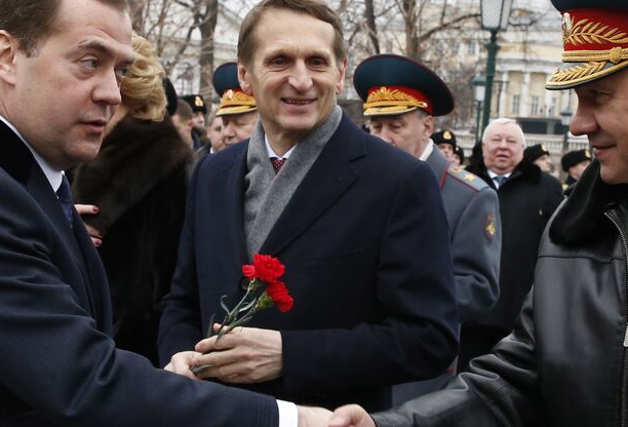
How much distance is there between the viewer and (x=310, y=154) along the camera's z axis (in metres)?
3.28

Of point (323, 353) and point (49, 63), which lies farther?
point (323, 353)

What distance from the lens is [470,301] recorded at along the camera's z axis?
5.72 meters

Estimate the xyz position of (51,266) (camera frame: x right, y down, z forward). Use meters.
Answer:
(-0.49, 0.10, 2.22)

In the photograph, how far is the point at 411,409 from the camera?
2.54 meters

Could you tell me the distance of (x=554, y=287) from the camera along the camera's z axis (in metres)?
2.46

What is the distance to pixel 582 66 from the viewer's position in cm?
237

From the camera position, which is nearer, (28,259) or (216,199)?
(28,259)

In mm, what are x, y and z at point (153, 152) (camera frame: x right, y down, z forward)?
(-520, -197, 3872)

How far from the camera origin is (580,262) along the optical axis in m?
2.40

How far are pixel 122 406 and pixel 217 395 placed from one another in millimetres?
193

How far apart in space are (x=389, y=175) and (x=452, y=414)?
88 centimetres

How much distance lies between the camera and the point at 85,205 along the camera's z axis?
3.76m

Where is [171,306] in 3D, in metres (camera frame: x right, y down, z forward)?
(-0.42, 0.27, 3.50)

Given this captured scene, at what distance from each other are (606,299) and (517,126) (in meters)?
6.51

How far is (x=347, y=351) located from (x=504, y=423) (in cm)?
60

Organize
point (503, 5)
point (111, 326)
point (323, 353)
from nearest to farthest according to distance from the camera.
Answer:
1. point (111, 326)
2. point (323, 353)
3. point (503, 5)

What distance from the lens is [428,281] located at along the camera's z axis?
320 centimetres

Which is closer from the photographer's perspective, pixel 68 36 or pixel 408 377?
pixel 68 36

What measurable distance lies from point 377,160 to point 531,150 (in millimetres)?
5921

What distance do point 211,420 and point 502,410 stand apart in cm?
69

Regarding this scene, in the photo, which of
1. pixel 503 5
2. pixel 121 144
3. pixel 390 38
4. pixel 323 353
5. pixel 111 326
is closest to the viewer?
pixel 111 326

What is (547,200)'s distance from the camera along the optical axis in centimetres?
829
